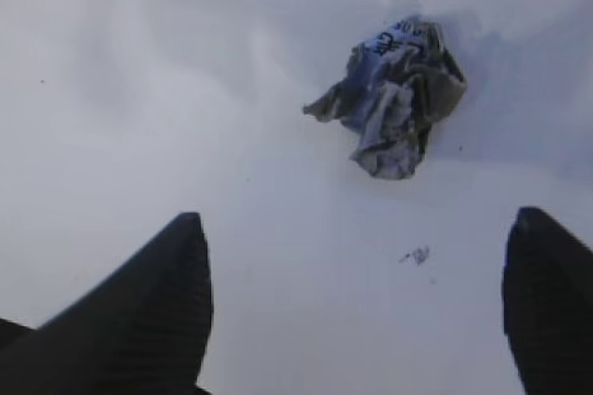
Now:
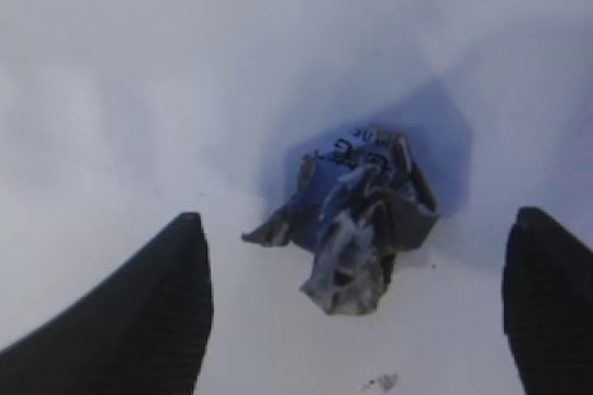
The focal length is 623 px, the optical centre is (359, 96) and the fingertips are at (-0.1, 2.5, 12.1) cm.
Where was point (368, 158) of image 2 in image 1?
[408, 44]
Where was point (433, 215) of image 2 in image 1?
[462, 86]
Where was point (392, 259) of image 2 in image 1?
[427, 132]
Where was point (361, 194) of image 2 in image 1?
[402, 69]
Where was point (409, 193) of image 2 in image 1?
[442, 68]
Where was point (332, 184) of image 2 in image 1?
[377, 64]
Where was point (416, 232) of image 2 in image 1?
[448, 100]
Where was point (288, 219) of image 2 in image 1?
[340, 95]
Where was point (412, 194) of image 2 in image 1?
[445, 69]
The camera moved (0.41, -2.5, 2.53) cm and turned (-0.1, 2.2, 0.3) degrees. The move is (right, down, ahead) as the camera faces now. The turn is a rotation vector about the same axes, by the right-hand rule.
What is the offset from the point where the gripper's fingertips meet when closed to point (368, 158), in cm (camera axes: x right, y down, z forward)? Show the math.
Match in image 1: (408, 44)
Lens distortion: small
Corrected for the turn = (408, 44) rotated by (0.1, -2.2, -0.3) degrees = (384, 43)
Shift in y = 43 - 158 = -115 px
Pixels from centre = 43 - 96 = -53 px
Depth = (focal length · move down - pixels from centre · move ahead) / shift = (623 · (-2.5) - (-53) · 2.53) / (-115) = (-1557.5 - (-134.09)) / (-115) = -1423.41 / (-115) = 12.4 cm
Right of the camera = (x - centre x) · depth / focal length = (368 - 359) · 12.4 / 623 = 0.2 cm
Down from the camera = (y - centre y) · depth / focal length = (158 - 96) · 12.4 / 623 = 1.2 cm
From the fingertips = (right, down, depth) - fingertips = (0.2, 1.2, 12.4) - (-0.1, 2.5, 12.1) = (0.3, -1.3, 0.3) cm
Is that point where the fingertips would close? maybe
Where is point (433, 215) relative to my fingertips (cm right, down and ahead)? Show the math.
Match in image 1: (462, 86)
Lens distortion: small
Corrected for the turn = (462, 86) rotated by (0.1, -2.2, -0.3) degrees = (438, 84)
Shift in y = 84 - 215 = -131 px
Pixels from centre = 84 - 96 = -12 px
Depth = (focal length · move down - pixels from centre · move ahead) / shift = (623 · (-2.5) - (-12) · 2.53) / (-131) = (-1557.5 - (-30.36)) / (-131) = -1527.14 / (-131) = 11.7 cm
Right of the camera = (x - centre x) · depth / focal length = (433 - 359) · 11.7 / 623 = 1.4 cm
Down from the camera = (y - centre y) · depth / focal length = (215 - 96) · 11.7 / 623 = 2.2 cm
From the fingertips = (right, down, depth) - fingertips = (1.4, 2.2, 11.7) - (-0.1, 2.5, 12.1) = (1.5, -0.3, -0.4) cm
Is that point where the fingertips would close? yes
